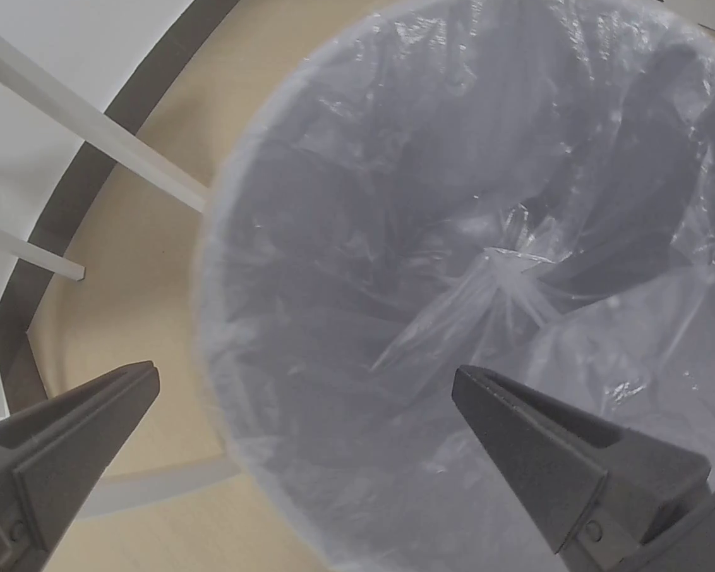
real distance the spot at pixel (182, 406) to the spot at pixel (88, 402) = 0.39 m
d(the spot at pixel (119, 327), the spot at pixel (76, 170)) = 0.37 m
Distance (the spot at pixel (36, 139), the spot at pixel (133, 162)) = 0.41 m
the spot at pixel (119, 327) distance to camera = 0.45 m
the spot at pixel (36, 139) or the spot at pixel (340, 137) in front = The spot at pixel (340, 137)
